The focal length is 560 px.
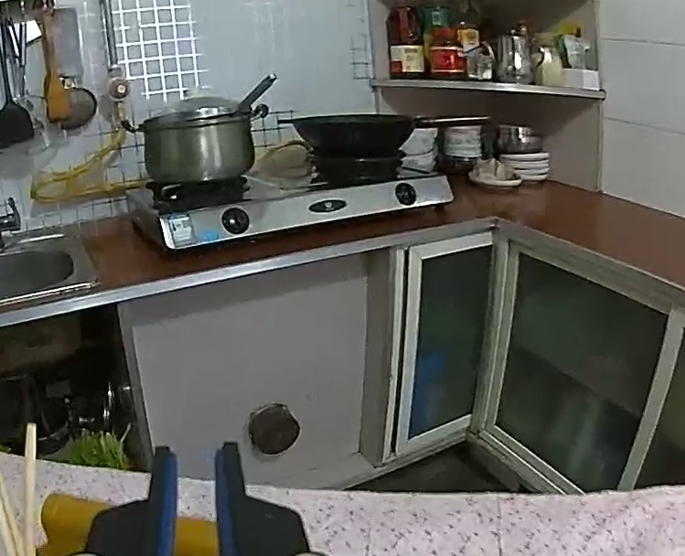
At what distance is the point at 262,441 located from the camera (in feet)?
4.158

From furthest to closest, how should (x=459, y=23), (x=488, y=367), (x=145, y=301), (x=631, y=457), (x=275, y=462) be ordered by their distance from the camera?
(x=459, y=23) → (x=488, y=367) → (x=275, y=462) → (x=631, y=457) → (x=145, y=301)

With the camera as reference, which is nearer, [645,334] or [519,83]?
[645,334]

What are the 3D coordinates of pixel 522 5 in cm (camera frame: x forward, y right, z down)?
(163.4, 63.9, -87.6)

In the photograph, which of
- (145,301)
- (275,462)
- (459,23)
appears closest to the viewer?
(145,301)

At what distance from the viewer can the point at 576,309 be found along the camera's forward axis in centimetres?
124.7

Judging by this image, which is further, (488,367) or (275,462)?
(488,367)

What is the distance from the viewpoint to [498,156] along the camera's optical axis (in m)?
1.800

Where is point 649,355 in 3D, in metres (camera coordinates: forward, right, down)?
(1.051, 0.659, 0.143)

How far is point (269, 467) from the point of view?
131.7cm

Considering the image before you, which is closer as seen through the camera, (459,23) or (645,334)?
(645,334)

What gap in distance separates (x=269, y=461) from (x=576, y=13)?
1.596 meters

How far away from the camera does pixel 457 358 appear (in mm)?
1470

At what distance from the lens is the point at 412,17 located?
164.1 centimetres

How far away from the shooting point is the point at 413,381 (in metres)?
1.405

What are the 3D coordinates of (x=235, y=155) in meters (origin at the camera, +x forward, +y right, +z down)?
(1.162, -0.219, -0.262)

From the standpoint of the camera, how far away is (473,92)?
5.880 feet

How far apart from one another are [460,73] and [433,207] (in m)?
0.506

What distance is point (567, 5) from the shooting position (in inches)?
60.66

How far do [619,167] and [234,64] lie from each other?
1.203 metres

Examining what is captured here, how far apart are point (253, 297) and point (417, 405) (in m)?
0.573

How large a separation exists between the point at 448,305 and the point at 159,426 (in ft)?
2.433

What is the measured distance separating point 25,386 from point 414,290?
929 mm
